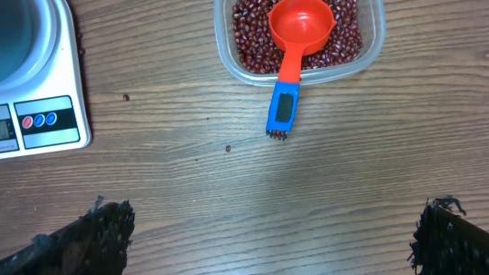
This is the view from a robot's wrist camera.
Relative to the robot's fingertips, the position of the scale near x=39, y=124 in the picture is higher.
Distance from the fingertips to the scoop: 0.257 m.
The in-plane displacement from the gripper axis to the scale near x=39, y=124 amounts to 0.279 m to the left and 0.084 m down.
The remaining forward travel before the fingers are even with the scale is 0.228 m.
